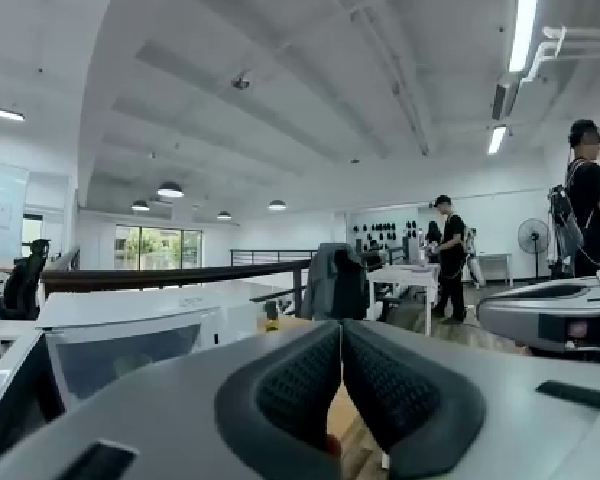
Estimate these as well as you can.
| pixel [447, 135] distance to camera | 4.0 meters |
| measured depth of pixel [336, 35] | 2.1 meters |
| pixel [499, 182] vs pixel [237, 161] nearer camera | pixel [499, 182] |
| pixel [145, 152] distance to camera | 4.9 meters |
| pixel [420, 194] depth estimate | 5.1 meters |
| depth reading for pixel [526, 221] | 3.5 meters |
